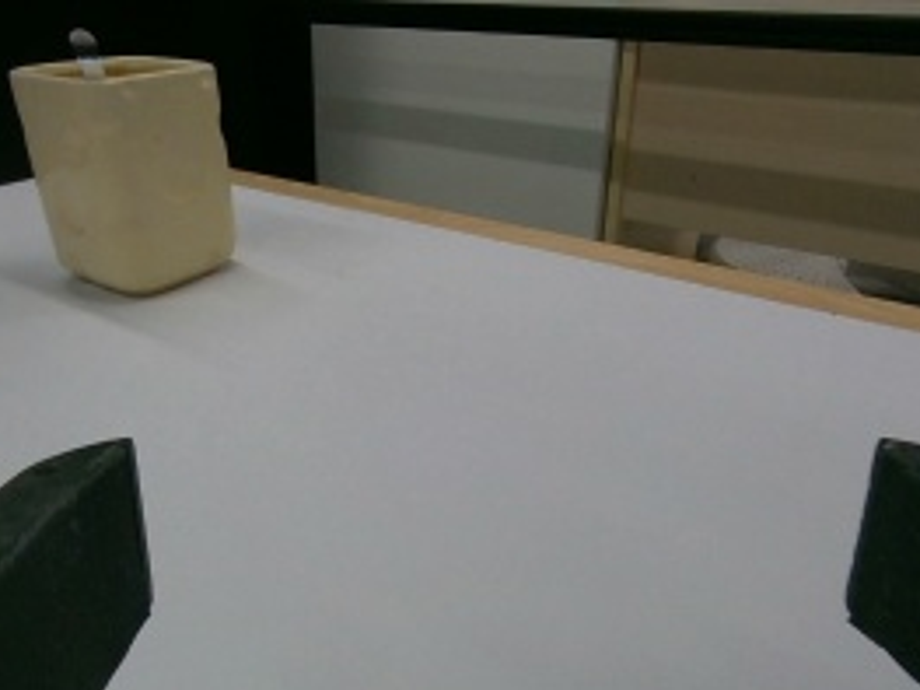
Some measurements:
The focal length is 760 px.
### Estimate depth: the cup @ column 127, row 159. In meters, please. No need to be exact. Return JSON.
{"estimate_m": 0.37}

### check: width of the cup @ column 127, row 159 < 0.2m? Return JSON.
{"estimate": true}

